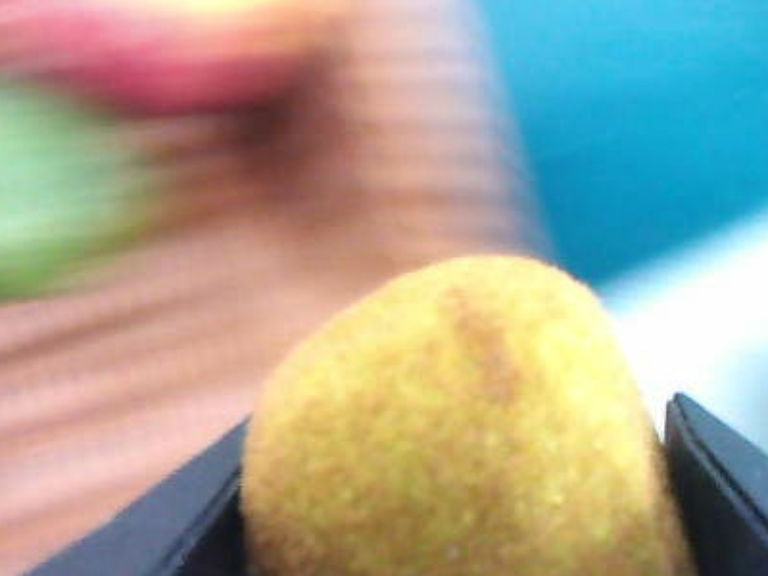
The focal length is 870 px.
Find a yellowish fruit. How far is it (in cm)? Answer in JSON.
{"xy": [465, 471], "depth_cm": 9.0}
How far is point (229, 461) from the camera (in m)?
0.102
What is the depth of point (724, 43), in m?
0.316
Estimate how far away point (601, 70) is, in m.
0.306
